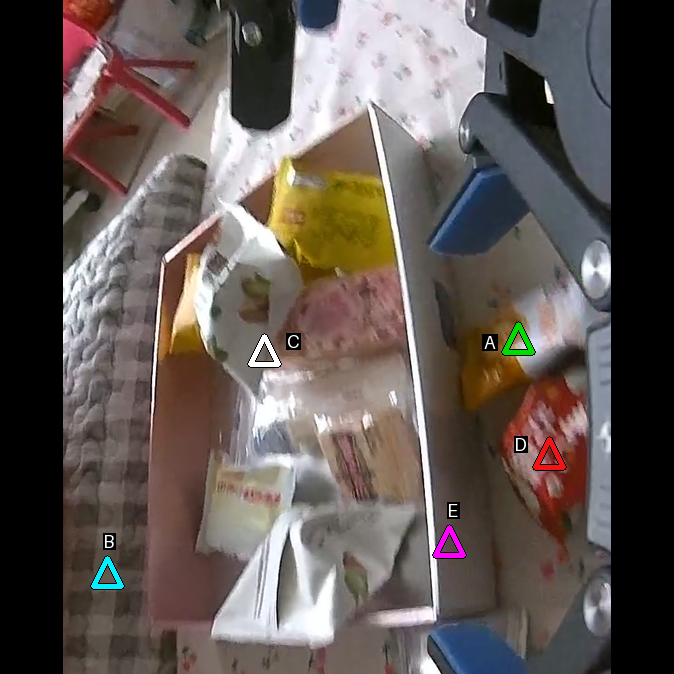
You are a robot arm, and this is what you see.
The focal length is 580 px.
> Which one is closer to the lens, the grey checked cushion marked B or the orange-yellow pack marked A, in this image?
orange-yellow pack
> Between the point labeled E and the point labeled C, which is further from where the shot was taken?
point labeled C
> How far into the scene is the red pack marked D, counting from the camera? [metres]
0.186
